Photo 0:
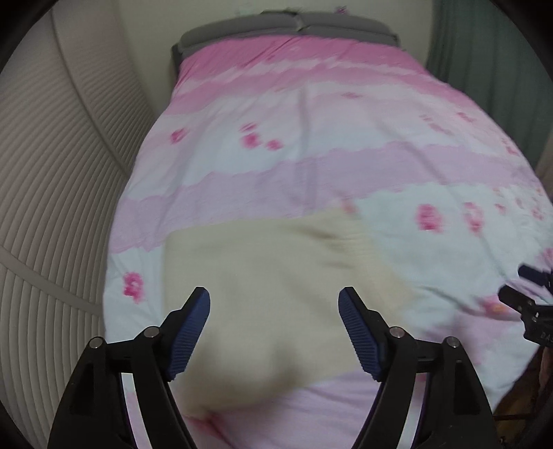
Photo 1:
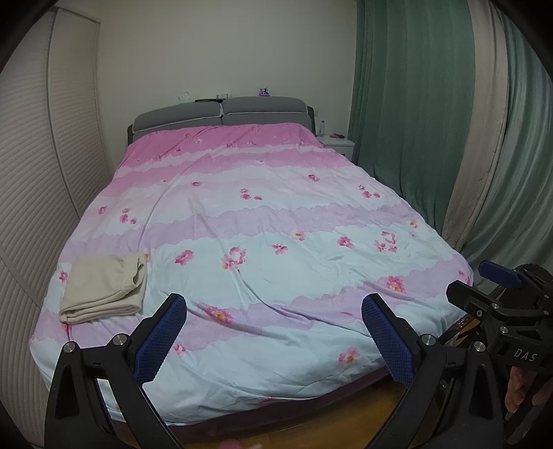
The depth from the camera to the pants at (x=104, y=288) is 444 millimeters.
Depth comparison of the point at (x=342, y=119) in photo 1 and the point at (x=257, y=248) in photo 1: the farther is the point at (x=342, y=119) in photo 1.
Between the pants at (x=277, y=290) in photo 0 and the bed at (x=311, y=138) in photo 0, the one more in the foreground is the pants.
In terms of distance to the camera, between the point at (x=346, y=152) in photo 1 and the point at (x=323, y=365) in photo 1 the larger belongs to the point at (x=346, y=152) in photo 1.
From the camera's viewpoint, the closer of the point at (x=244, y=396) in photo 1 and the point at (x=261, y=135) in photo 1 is the point at (x=244, y=396) in photo 1.
